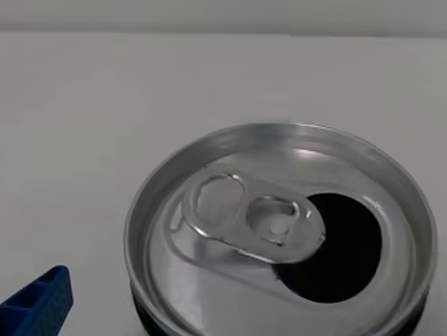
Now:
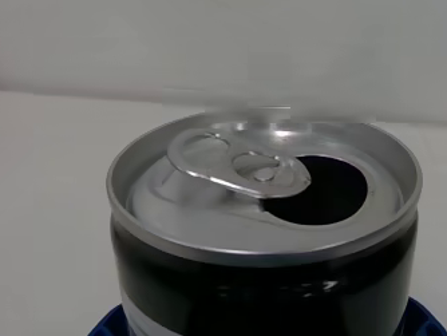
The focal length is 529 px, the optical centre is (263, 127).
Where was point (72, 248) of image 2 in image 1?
[49, 173]
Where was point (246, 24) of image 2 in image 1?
out of view
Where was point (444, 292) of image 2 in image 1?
[444, 197]
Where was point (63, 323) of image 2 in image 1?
[37, 244]
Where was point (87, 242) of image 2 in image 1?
[64, 167]
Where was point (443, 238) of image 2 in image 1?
[444, 145]
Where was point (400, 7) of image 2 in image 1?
out of view
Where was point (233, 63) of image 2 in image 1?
out of view
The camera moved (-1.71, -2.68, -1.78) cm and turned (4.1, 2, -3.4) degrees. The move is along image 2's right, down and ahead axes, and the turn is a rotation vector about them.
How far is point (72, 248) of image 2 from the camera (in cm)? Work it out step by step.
In image 1: (49, 173)
Lens distortion: small
Without the rotation = (49, 173) rotated by (-4.1, -2, 3.4) degrees = (22, 199)
Shift in x = 22 - 72 = -50 px
Pixels from centre = 22 - 263 = -241 px
Depth = (focal length * move right - pixels from centre * move ahead) / shift = (529 * (-1.71) - (-241) * (-1.78)) / (-50) = (-904.59 - 428.98) / (-50) = -1333.57 / (-50) = 26.7 cm
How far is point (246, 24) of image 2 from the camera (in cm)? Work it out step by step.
In image 1: out of view, so can't triangulate
Depth: about 34.3 cm
